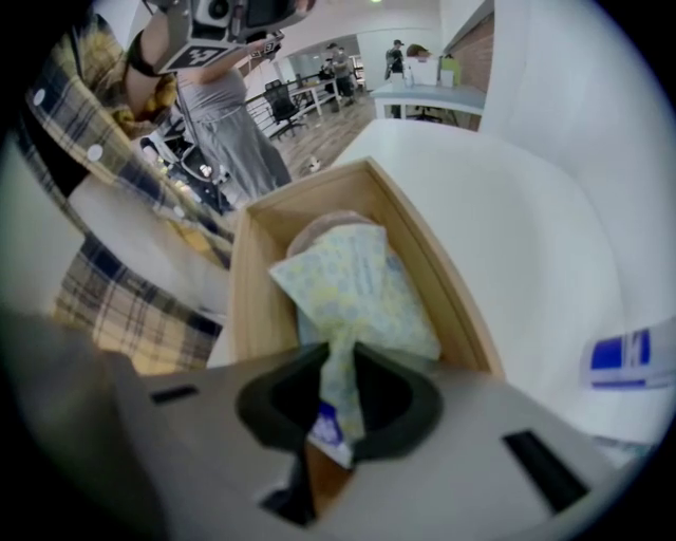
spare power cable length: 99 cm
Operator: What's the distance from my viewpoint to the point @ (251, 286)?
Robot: 0.099 m or so.
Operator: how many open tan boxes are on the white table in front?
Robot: just one
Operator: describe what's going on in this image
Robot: A gripper is holding a pale patterned packet over an open tan box on a white table, with people and desks in the room behind.
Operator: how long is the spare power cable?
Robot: The spare power cable is 99 cm long.
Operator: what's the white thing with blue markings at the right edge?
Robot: looks like a bottle lying on its side
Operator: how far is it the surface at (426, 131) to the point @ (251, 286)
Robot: It comes to 0.436 m.
